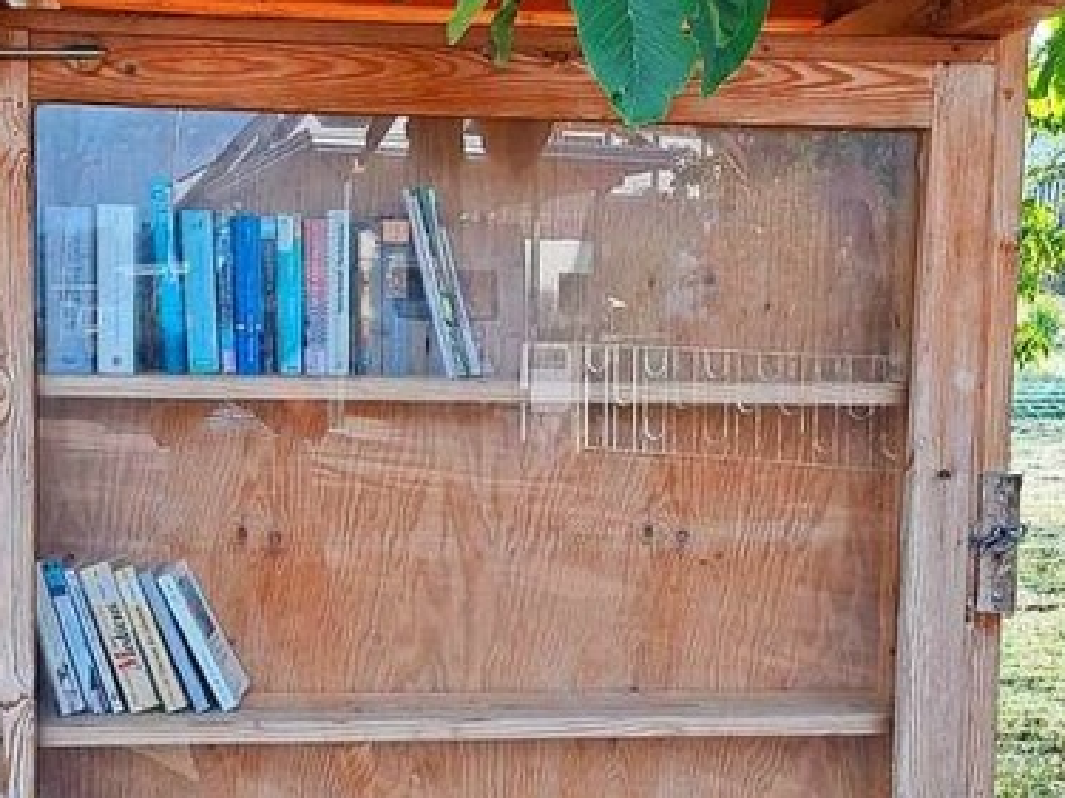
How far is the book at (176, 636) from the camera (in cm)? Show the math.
Endpoints: (146, 569), (203, 713)
True size ≈ 19.7 cm
Size in the image = √((203 − 146)² + (713 − 569)²) = 155 px
Focal length ≈ 1700 px
Distance = focal length × true size / size in the image = 1700 × 19.7 / 155 = 216.1 cm
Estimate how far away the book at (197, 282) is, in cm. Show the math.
Endpoints: (196, 209), (201, 375)
True size ≈ 20.5 cm
Size in the image = √((201 − 196)² + (375 − 209)²) = 166 px
Distance = focal length × true size / size in the image = 1700 × 20.5 / 166 = 209.9 cm
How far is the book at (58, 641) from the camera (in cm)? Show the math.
Endpoints: (38, 563), (72, 718)
True size ≈ 19.2 cm
Size in the image = √((72 − 38)² + (718 − 563)²) = 159 px
Distance = focal length × true size / size in the image = 1700 × 19.2 / 159 = 205.3 cm
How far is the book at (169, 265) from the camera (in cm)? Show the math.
Endpoints: (160, 180), (172, 374)
True size ≈ 23.9 cm
Size in the image = √((172 − 160)² + (374 − 180)²) = 194 px
Distance = focal length × true size / size in the image = 1700 × 23.9 / 194 = 209.4 cm
